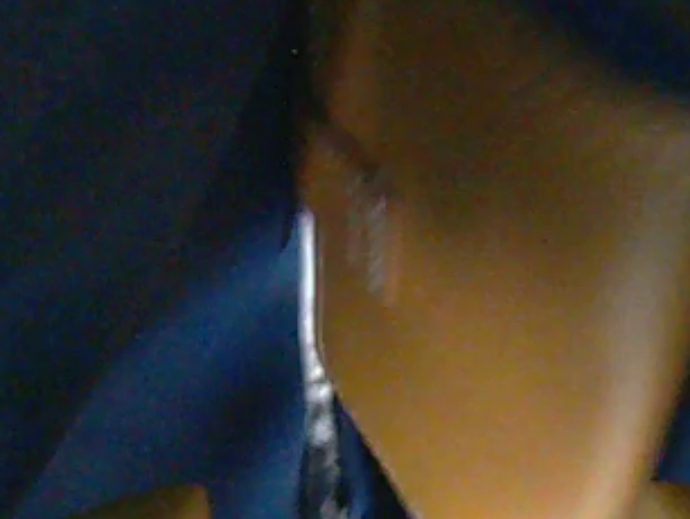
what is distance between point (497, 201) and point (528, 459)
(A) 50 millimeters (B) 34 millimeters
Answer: B
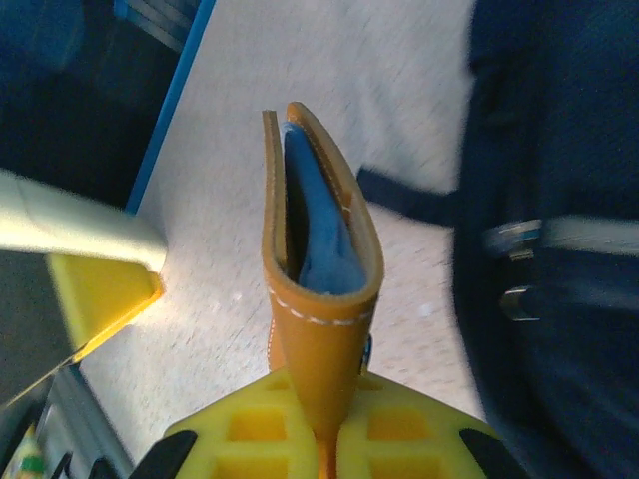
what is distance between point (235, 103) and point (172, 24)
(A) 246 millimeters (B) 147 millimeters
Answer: A
